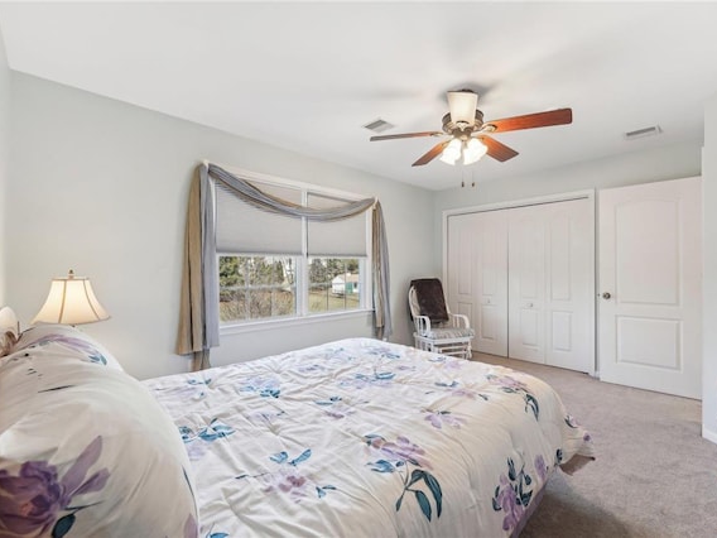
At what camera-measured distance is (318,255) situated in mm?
3808

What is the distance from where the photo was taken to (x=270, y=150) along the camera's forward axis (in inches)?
133

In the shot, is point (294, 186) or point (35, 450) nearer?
point (35, 450)

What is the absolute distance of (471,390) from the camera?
1650 mm

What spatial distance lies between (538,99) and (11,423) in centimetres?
298

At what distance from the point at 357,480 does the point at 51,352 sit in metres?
0.89

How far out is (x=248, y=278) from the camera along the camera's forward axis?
10.9 ft

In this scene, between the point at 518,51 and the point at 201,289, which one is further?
the point at 201,289

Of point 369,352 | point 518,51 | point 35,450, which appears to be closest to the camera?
point 35,450

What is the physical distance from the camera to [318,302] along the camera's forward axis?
12.7ft

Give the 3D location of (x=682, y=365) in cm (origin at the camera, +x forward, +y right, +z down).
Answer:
(327, 301, 90)

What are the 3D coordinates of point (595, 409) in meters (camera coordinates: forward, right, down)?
(2.99, 2.01, 1.19)

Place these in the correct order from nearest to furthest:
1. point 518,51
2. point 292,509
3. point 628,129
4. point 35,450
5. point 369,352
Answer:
point 35,450 < point 292,509 < point 518,51 < point 369,352 < point 628,129

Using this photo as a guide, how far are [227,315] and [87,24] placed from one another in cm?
214

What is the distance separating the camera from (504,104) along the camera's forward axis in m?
2.53

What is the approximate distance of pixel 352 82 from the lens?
2.28 meters

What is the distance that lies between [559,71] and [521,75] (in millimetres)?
219

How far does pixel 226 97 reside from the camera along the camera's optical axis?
249 cm

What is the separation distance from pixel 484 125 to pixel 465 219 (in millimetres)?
2884

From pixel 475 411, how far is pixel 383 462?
20.9 inches

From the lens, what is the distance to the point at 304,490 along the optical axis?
0.95m

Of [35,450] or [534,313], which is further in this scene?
[534,313]

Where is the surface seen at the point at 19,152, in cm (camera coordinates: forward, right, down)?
(215, -204, -70)
